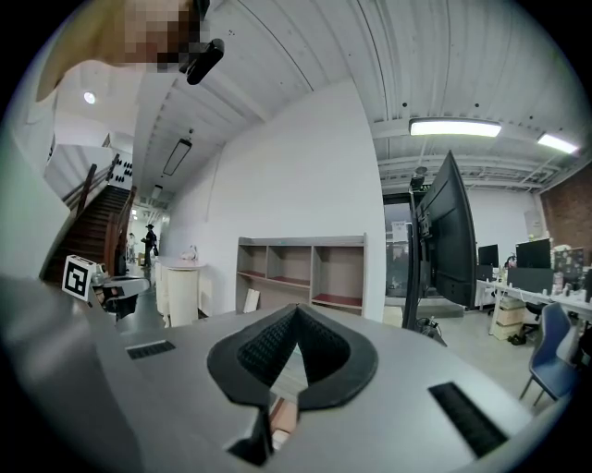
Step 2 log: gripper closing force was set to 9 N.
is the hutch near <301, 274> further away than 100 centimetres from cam No
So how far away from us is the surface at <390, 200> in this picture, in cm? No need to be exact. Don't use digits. Three hundred two centimetres
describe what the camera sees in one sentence A fisheye view from a gripper in an open office, with a grey shelf unit by a white wall, a staircase on the left, and desks with monitors and a blue chair on the right.
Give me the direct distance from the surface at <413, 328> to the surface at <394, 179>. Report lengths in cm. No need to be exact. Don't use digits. Two hundred ninety-seven centimetres
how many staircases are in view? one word One
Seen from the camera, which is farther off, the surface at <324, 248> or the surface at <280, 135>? The surface at <280, 135>
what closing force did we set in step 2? The closing force was set to 9 N.
